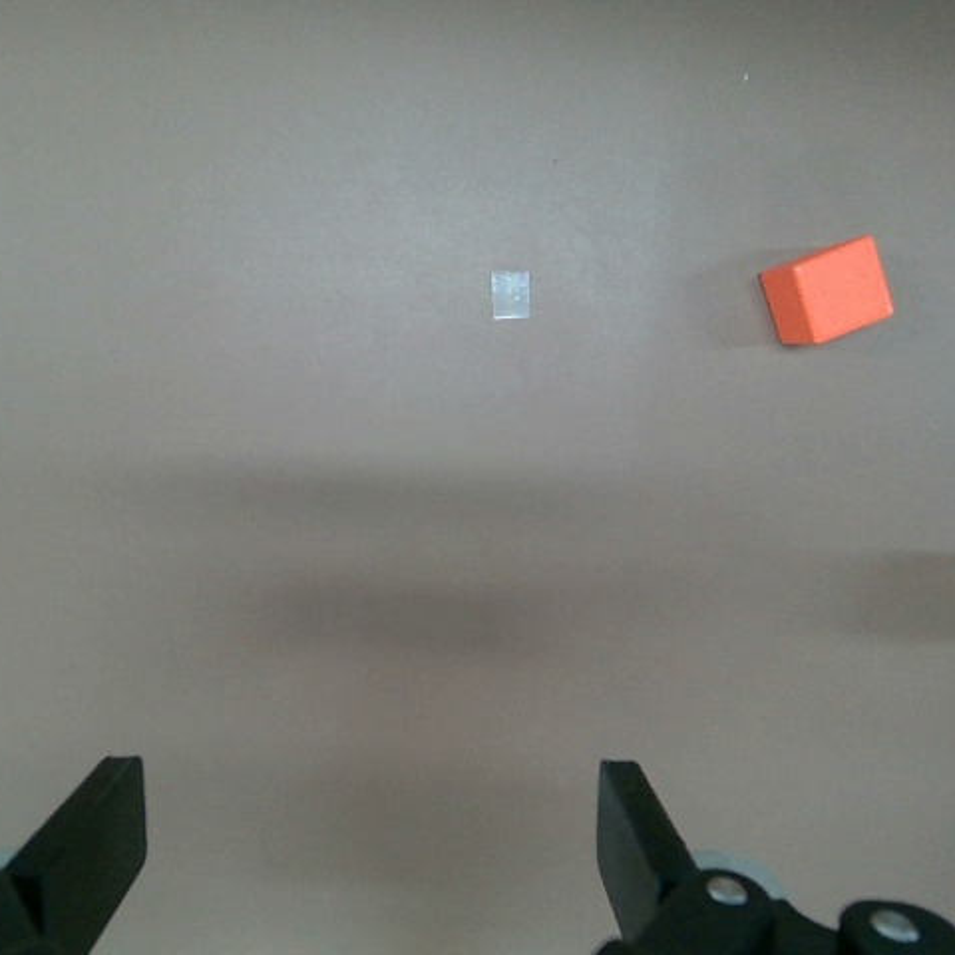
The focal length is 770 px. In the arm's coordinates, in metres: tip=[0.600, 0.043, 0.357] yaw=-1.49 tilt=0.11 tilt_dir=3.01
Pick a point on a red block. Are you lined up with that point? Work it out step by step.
Red block: at (828, 293)
Where the gripper would land: (419, 470)
Error right in the picture: about 0.246 m
Error up in the picture: about 0.110 m
Picture right, in the arm's axes = (cos(yaw), sin(yaw)) = (cos(-1.49), sin(-1.49)) = (0.081, -0.997)
Picture up, in the arm's axes = (-sin(yaw), cos(yaw)) = (0.997, 0.081)
Move = error right * picture right + error up * picture up = 0.246 * (0.081, -0.997) + 0.110 * (0.997, 0.081) = (0.130, -0.236) m
New position = tip + move = (0.600, 0.043) + (0.130, -0.236) = (0.730, -0.193) m
Distance to move = sqrt(0.130^2 + (-0.236)^2) = 0.269 m
Lined up (within 0.02 m)? 0.269 >= 0.02, so no
